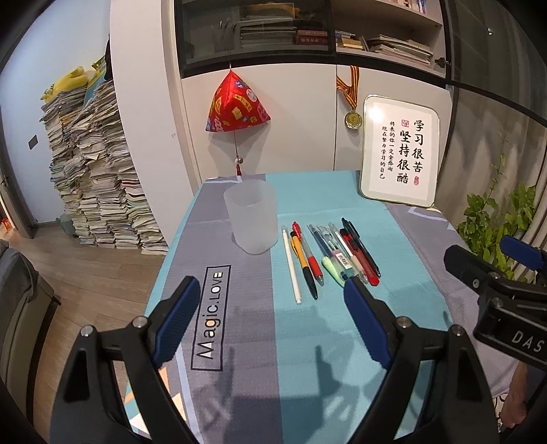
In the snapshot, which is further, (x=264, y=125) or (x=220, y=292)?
(x=264, y=125)

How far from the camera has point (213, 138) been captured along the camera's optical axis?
694 millimetres

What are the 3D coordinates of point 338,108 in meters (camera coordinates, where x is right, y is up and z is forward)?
(0.220, 0.396, 0.620)

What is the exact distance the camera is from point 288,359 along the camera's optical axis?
0.655 feet

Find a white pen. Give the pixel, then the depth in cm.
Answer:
(291, 265), 30.9 cm

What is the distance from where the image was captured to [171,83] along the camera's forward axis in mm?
518

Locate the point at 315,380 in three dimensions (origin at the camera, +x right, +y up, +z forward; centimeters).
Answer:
(4.4, -17.1, 17.7)

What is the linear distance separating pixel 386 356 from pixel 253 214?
0.25 meters

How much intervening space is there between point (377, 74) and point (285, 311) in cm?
76.8

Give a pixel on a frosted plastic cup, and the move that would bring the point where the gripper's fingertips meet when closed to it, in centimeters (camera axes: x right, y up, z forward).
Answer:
(251, 219), offset (-3.3, 4.0, 16.1)

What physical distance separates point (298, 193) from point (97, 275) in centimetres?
129.0

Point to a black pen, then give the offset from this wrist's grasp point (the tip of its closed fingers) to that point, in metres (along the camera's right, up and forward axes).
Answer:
[361,246], offset (0.142, -0.003, 0.193)

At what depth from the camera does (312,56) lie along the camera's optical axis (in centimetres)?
51.4

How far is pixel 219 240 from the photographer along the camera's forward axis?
1.195 feet

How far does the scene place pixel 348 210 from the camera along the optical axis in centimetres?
41.0

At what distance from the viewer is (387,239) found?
339 mm

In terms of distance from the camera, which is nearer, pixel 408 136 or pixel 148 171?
pixel 408 136

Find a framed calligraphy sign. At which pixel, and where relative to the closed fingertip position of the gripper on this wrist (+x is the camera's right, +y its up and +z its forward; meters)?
(400, 164), offset (0.282, 0.168, 0.267)

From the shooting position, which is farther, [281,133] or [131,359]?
[281,133]

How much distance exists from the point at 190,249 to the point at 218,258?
0.204ft

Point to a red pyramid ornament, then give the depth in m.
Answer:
(235, 105), 0.492 m

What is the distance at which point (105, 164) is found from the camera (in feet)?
2.46
